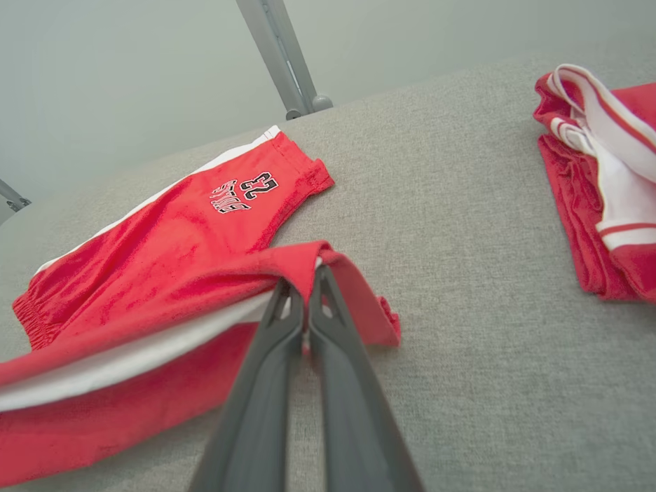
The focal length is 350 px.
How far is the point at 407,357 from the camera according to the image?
0.630 ft

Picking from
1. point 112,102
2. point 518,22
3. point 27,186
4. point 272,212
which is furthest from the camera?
point 27,186

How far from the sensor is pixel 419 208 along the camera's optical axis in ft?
0.827

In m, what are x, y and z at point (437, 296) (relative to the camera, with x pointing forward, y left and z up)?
(0.208, -0.063, -0.029)

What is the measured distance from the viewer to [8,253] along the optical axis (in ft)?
1.494

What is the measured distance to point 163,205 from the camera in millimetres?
341

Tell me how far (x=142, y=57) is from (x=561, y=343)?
81.7cm

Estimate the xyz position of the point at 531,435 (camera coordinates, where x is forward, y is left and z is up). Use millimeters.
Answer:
(158, -89, -83)

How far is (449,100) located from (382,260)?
19.2 centimetres

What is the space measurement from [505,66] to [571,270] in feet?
0.792

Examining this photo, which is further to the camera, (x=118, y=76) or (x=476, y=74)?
(x=118, y=76)

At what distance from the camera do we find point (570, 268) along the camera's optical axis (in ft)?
0.642

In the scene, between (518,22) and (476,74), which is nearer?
(476,74)

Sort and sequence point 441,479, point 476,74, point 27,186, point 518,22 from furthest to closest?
point 27,186, point 518,22, point 476,74, point 441,479

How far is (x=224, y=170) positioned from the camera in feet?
1.170

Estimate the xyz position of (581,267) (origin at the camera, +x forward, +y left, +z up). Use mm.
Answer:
(189, -130, -11)

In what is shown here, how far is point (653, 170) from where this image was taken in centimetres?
17.8

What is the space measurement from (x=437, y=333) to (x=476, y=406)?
0.039m

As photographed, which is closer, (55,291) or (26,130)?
(55,291)

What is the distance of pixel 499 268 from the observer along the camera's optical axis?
0.207m

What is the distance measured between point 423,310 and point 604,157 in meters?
0.128

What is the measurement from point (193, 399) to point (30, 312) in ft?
0.752

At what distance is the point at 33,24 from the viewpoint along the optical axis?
625mm
